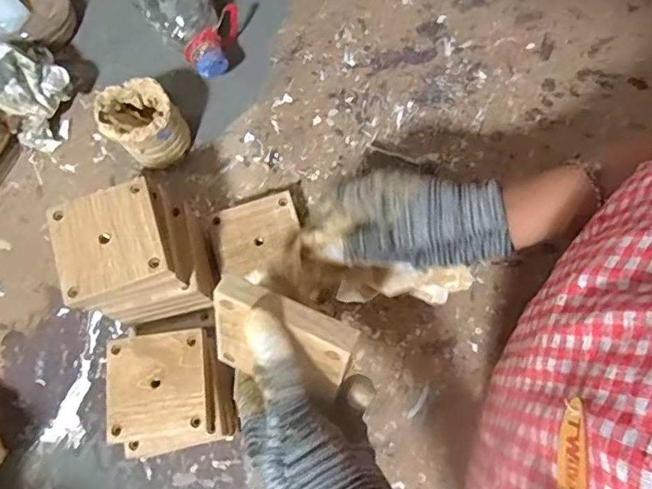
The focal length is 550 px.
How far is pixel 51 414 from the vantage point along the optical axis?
511 mm

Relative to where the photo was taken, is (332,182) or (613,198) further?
(332,182)

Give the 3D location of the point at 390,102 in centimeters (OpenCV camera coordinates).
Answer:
(6.8, -15.0, 58.1)

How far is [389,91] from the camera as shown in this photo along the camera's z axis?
58.4cm

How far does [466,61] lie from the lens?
0.590 m

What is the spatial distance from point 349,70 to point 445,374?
33.0 centimetres

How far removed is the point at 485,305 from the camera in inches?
20.02

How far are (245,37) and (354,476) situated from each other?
494 millimetres

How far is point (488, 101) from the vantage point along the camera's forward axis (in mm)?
572

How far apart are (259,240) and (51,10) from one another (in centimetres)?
35.6

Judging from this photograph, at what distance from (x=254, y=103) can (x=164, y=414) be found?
328 millimetres

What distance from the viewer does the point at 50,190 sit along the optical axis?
56.6 centimetres

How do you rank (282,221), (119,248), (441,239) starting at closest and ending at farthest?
1. (441,239)
2. (119,248)
3. (282,221)

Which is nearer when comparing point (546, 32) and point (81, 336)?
point (81, 336)

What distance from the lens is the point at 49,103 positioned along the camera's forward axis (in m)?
0.554

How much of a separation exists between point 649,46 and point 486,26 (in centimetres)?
17.0

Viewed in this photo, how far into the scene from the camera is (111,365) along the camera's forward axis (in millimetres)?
460

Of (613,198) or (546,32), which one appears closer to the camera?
(613,198)

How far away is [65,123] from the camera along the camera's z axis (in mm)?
587

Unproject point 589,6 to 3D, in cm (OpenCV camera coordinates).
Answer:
(29.0, -26.2, 60.7)

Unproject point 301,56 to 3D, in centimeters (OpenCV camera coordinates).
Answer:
(-2.7, -20.7, 60.3)

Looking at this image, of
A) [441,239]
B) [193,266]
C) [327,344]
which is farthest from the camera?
[193,266]

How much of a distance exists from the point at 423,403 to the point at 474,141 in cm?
26.2
